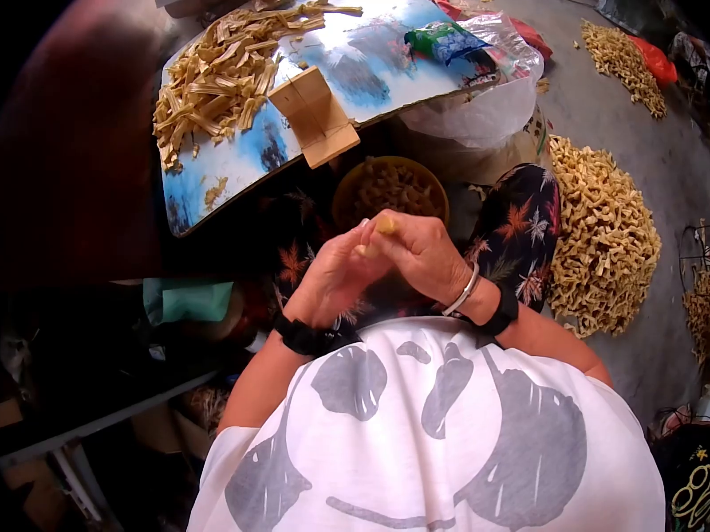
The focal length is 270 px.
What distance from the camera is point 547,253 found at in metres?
0.359

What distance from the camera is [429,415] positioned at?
0.647ft

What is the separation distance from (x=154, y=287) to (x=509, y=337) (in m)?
0.901

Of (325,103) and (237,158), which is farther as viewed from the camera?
(237,158)

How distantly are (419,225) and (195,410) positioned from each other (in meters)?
0.729

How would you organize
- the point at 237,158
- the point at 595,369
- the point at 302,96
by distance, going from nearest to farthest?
the point at 595,369 → the point at 302,96 → the point at 237,158

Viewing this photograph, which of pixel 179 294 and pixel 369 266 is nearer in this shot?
pixel 369 266

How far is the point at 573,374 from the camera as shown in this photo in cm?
17.0

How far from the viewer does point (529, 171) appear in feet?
1.268

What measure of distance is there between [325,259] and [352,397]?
0.550ft

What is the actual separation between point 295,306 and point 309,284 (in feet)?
0.101

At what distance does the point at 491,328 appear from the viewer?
27.0cm

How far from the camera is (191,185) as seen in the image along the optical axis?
0.394 metres

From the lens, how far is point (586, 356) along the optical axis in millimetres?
225

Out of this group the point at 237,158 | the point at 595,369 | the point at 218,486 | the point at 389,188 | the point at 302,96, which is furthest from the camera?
the point at 389,188

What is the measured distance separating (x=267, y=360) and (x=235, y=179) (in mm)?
263

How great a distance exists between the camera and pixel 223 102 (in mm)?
358

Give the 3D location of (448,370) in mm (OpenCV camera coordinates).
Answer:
(83, 92, 221)

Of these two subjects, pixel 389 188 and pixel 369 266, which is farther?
pixel 389 188

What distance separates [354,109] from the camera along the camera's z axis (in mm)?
334

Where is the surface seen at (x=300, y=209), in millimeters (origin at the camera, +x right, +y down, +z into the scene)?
(-87, -92, 428)

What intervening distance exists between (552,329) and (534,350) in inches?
1.29

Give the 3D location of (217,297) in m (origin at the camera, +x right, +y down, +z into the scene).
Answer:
(-0.388, 0.081, 0.698)
